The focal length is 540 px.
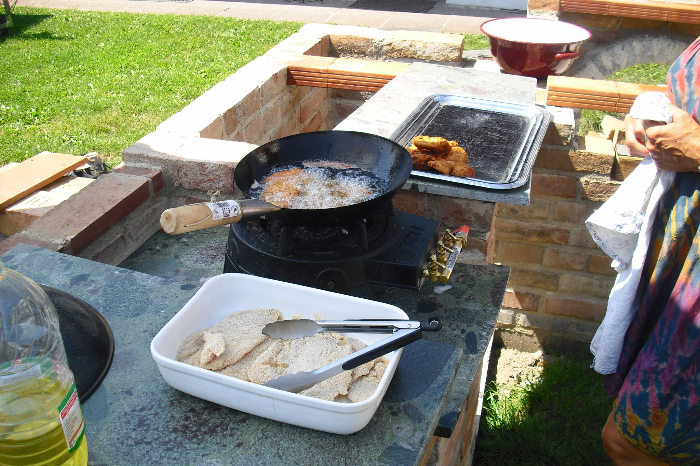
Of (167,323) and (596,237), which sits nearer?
(167,323)

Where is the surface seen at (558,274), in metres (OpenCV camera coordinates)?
(1.37, 0.27, 3.52)

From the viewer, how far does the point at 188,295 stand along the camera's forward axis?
154 centimetres

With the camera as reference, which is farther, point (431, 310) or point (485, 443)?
point (485, 443)

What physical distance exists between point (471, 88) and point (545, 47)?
2.35 ft

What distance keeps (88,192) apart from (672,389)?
90.2 inches

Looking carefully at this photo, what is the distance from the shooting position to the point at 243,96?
3.03m

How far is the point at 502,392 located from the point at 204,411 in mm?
2864

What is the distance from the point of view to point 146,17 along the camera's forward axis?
9.38m

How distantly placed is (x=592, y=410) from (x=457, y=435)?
1.58 meters

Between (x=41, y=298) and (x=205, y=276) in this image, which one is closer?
(x=41, y=298)

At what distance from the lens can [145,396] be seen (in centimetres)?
123

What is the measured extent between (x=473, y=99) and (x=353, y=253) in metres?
1.47

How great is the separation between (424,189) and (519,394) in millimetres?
2135

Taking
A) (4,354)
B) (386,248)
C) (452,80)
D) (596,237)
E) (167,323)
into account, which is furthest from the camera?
(452,80)

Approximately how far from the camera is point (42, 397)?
1024 mm

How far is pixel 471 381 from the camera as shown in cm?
153

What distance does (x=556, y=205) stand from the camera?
3.33 meters

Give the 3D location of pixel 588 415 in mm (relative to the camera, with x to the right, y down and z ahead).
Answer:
(1466, 1125, 3289)

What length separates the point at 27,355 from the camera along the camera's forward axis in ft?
3.57

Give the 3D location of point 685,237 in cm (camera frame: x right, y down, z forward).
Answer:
(112, 1, 179)

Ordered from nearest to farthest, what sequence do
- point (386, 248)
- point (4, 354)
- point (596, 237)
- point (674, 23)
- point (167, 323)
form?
point (4, 354)
point (167, 323)
point (386, 248)
point (596, 237)
point (674, 23)

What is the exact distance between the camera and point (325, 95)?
4.31 meters
